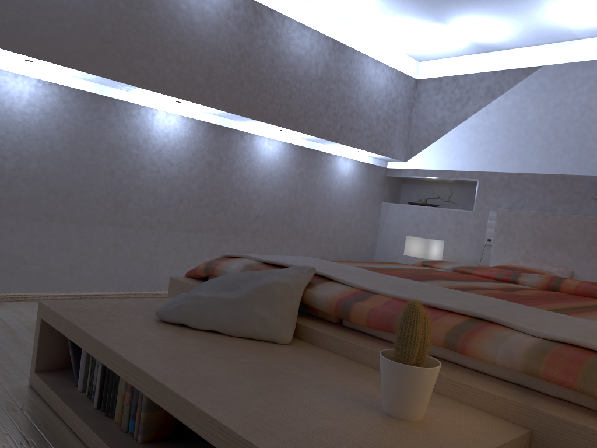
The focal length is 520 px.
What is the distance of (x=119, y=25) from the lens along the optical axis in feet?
10.1

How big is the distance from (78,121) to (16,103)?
0.35 m

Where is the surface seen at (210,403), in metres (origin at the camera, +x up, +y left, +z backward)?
(-0.39, 0.19, -1.12)

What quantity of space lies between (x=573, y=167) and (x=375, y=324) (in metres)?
3.14

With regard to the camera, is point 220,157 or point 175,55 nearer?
point 175,55

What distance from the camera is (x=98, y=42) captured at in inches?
118

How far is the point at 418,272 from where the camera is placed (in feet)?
8.75

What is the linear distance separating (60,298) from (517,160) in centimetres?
367

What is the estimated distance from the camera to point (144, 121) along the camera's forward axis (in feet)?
11.4

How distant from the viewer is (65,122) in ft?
10.3

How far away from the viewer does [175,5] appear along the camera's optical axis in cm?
330

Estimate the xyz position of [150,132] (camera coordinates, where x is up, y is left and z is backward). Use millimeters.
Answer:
(621, 1006, -3518)

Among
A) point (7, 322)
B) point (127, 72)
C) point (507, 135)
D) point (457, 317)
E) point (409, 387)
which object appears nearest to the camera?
point (409, 387)

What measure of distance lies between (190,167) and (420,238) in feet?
6.50

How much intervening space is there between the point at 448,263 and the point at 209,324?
2.38 meters

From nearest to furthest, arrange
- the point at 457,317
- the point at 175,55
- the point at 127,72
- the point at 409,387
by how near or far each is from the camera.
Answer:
the point at 409,387
the point at 457,317
the point at 127,72
the point at 175,55

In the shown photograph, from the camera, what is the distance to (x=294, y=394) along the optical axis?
1.25 m

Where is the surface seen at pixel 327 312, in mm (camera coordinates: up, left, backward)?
(-315, -104, -1831)

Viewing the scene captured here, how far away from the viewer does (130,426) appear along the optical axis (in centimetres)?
146

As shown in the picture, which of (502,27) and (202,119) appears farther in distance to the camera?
(502,27)

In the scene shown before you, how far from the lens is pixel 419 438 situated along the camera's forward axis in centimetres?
109

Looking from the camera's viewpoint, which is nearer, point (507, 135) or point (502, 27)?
point (502, 27)

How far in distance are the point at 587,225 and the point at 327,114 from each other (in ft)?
7.14
